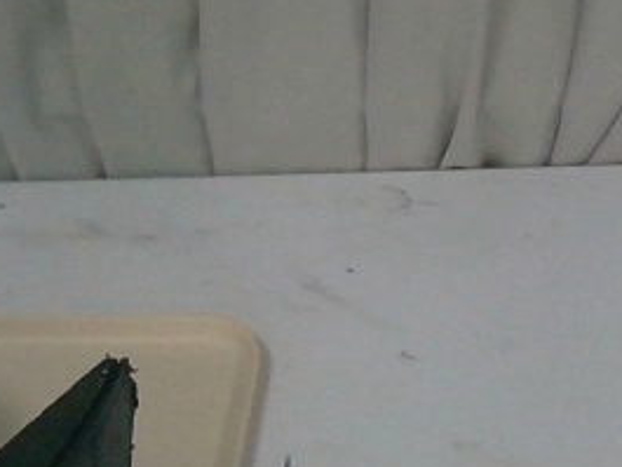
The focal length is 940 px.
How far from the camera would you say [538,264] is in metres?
0.529

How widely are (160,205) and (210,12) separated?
0.452 feet

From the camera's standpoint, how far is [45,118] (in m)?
0.585

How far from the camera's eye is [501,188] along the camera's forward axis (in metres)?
0.595

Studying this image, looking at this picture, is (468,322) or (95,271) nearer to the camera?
(468,322)

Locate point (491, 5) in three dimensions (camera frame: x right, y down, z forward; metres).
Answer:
(0.101, -0.128, 0.510)

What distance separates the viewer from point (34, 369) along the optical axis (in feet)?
1.611

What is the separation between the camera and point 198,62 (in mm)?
552

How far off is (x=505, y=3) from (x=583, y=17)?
46mm

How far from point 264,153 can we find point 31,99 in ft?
0.471

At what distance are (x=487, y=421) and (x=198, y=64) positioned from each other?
0.870 ft

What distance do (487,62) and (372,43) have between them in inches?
2.75

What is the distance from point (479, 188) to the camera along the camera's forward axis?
23.46 inches

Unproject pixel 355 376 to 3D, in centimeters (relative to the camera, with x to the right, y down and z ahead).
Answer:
(2.3, 7.0, 46.8)

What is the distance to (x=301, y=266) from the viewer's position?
1.777 feet

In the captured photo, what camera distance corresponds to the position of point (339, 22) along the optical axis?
0.530 metres

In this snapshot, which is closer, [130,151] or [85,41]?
[85,41]

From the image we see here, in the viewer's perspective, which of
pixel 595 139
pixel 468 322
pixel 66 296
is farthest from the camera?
pixel 595 139

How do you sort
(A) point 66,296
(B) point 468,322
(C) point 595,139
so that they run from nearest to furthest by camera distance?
1. (B) point 468,322
2. (A) point 66,296
3. (C) point 595,139

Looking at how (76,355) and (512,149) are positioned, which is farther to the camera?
(512,149)

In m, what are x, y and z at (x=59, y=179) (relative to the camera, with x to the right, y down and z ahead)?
(-0.163, -0.037, 0.629)

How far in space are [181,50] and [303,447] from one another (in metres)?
0.242

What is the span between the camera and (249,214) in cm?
58.7
